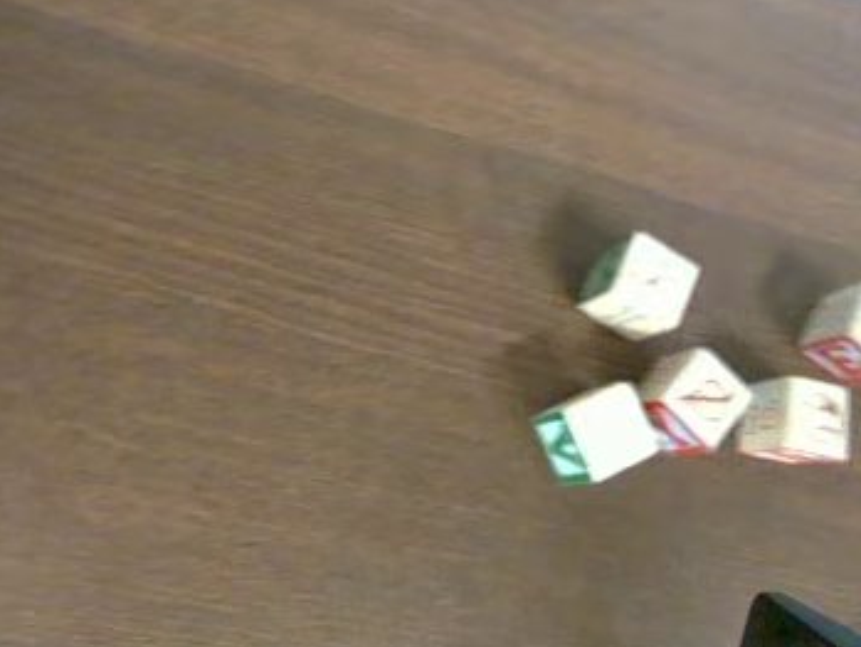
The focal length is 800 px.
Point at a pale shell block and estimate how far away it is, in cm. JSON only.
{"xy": [642, 280], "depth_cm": 32.1}
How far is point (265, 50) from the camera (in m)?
0.337
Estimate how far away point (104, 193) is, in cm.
31.0
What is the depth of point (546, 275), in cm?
34.7
